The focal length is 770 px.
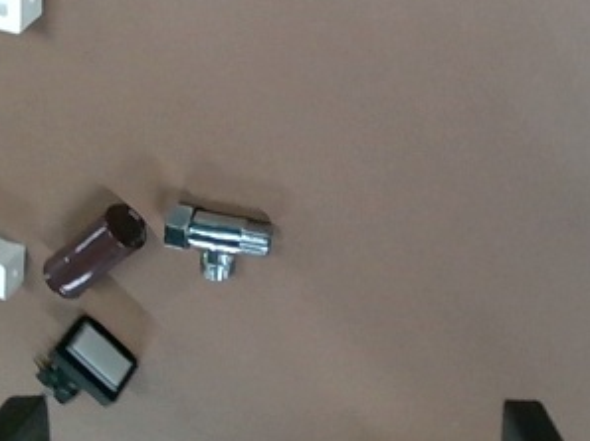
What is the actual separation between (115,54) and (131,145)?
0.053 m

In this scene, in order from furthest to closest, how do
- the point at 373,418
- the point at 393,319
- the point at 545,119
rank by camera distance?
the point at 373,418, the point at 393,319, the point at 545,119

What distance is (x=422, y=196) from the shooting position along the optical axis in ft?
1.353

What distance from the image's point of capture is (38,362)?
0.529 m

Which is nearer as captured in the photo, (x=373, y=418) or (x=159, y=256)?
(x=159, y=256)

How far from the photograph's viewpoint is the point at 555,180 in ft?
1.290

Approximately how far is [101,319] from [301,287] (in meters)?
0.136

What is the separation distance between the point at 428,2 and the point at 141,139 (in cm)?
17.4

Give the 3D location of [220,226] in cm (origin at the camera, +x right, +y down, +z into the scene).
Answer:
(-4.1, 0.3, 43.3)

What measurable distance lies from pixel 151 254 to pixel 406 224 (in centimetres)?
15.5

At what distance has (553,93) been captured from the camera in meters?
0.370

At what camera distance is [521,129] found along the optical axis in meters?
0.382

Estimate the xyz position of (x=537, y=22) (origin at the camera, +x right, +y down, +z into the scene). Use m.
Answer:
(0.115, -0.094, 0.354)

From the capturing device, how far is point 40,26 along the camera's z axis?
404 millimetres

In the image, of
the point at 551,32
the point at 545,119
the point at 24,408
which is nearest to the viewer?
the point at 24,408

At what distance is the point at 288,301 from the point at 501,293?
125 mm

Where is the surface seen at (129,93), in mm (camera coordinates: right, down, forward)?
(-89, -69, 414)

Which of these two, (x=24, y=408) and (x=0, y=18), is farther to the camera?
(x=0, y=18)

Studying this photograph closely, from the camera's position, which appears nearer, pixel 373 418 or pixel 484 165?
pixel 484 165

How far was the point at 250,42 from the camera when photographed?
0.386 m

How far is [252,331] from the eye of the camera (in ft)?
1.578

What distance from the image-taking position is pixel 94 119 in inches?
16.80

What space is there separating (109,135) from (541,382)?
0.290 m
